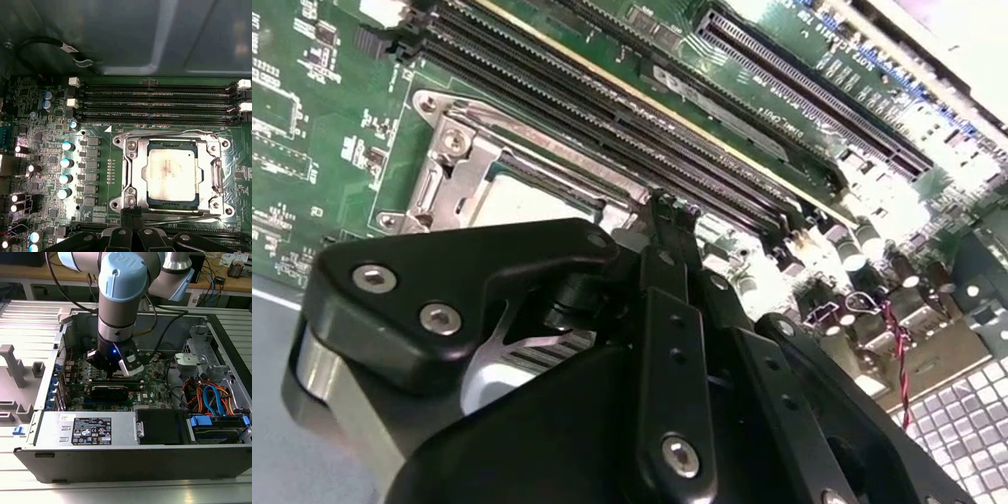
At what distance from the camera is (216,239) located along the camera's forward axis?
16.5 centimetres

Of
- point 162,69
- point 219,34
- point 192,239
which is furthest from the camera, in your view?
point 162,69

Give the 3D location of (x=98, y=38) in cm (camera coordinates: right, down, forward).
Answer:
(-2.0, -6.5, 15.3)

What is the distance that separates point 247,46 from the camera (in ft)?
0.51

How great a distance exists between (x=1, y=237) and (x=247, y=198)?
0.21 m

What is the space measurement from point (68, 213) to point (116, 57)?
0.14m

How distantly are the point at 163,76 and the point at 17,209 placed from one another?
17.5 centimetres

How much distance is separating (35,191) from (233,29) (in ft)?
0.65

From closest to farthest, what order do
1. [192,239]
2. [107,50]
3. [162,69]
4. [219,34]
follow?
[192,239] → [219,34] → [107,50] → [162,69]

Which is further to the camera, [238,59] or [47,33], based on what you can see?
[238,59]

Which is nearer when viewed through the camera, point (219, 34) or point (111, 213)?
point (219, 34)

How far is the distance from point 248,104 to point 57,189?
177mm

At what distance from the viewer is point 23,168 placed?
18.5cm

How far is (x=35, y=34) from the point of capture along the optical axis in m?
0.15

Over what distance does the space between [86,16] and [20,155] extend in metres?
0.13

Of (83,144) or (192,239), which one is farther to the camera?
(83,144)

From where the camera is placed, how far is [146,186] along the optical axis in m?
0.17

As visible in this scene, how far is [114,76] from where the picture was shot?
8.01 inches

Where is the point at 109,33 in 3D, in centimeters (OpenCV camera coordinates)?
(-1.2, -6.6, 14.8)

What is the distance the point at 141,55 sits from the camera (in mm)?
176

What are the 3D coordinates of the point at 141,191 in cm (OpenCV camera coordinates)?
(1.2, 5.4, 17.3)

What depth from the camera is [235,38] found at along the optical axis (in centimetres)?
14.7

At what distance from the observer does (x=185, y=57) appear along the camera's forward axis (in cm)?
17.1
